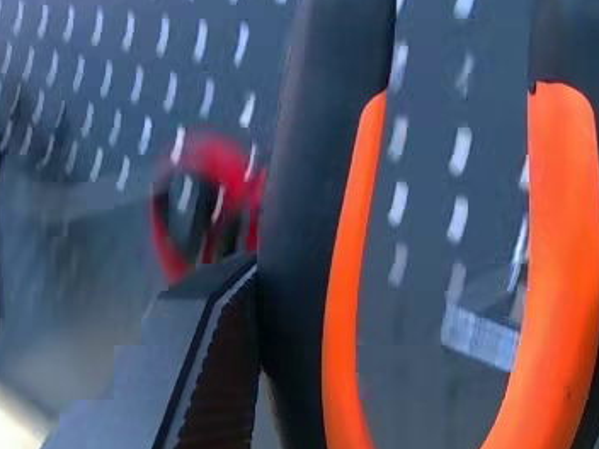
I need to know if the pliers at x=552, y=267 is closer than 0.21 m to the camera. Format: JSON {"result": true}
Roughly how much farther back than the spot at x=310, y=323 is the spot at x=181, y=26 in metres? A rough figure will do. Format: JSON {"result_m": 0.14}
Give me the range from the camera to the spot at x=43, y=90. Report lengths in metres. A rough figure will do. Format: JSON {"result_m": 0.30}
How far does the spot at x=242, y=444 lie from the point of view of this shot in metres? A rough figure will do. Format: JSON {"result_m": 0.08}
Please compute the straight-line distance between the pliers at x=552, y=267 and the spot at x=181, y=26. Report lengths in metres. A rough figure will do. Format: JSON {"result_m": 0.17}
What is the depth value of the spot at x=320, y=159 in metres? A rough figure will do. Format: JSON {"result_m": 0.09}
